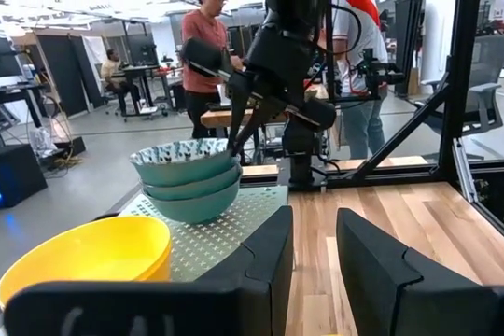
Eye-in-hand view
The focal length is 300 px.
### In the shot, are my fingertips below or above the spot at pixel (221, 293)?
above

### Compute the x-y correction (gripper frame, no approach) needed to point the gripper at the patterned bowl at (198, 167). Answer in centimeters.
left 11.3 cm, down 5.3 cm

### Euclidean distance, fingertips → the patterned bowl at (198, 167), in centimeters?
about 24.7 cm

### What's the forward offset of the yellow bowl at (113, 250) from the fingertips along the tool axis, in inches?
about 6.2 in

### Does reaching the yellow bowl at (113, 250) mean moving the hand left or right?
left

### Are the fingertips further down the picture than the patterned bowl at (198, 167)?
yes

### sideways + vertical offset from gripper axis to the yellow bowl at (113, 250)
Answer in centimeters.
left 19.0 cm, down 12.2 cm

